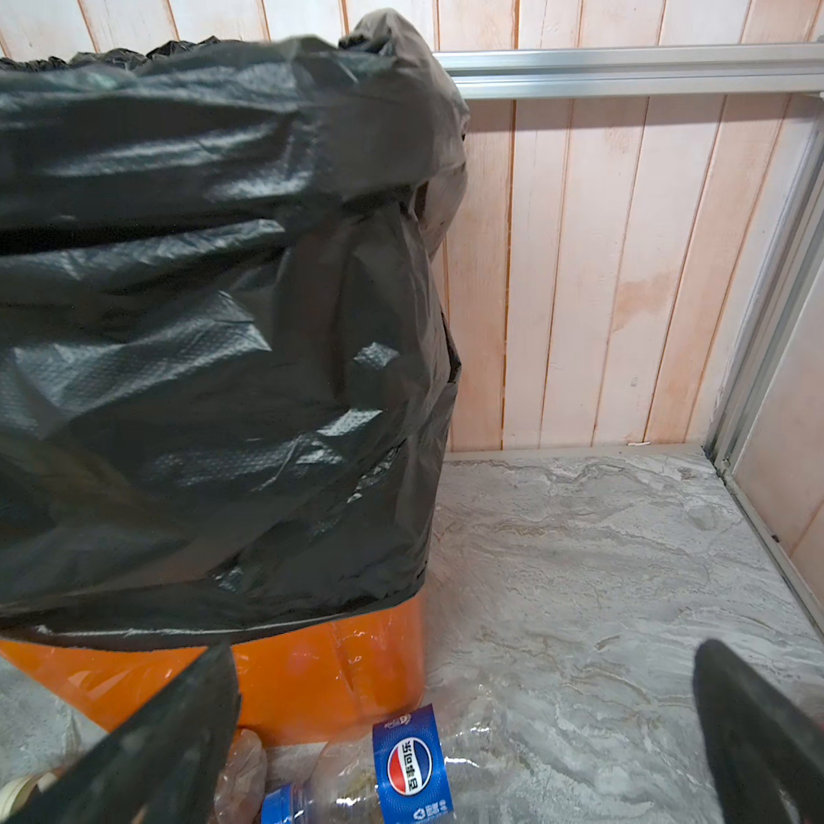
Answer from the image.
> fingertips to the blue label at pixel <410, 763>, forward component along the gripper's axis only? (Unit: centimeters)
Still 9.6 cm.
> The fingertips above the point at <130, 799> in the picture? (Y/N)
Y.
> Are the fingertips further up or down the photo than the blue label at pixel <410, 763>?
The fingertips are further up in the photo.
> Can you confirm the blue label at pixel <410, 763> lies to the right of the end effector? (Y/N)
N
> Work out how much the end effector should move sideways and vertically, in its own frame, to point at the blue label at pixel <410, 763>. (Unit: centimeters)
The gripper should go 2.9 cm left and 21.9 cm down.
